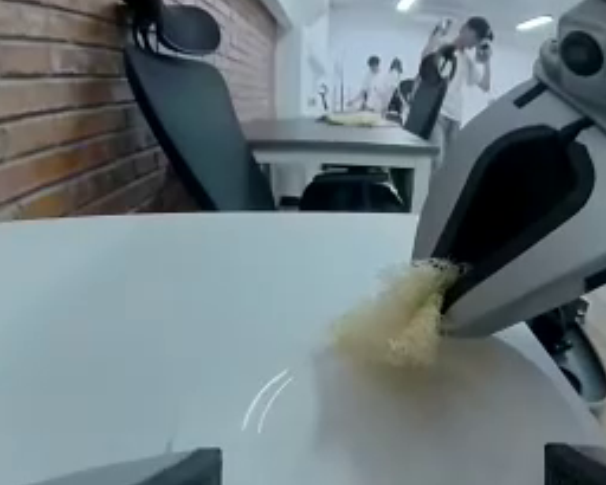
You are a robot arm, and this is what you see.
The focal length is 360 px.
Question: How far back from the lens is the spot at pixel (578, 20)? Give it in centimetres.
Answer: 9.2

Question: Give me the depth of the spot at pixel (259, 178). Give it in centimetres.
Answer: 105.7

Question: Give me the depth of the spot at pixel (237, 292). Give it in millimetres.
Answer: 253

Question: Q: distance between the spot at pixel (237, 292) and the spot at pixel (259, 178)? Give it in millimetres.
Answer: 837

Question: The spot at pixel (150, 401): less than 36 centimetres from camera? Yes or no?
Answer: yes

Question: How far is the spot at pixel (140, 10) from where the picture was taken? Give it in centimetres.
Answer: 70.8

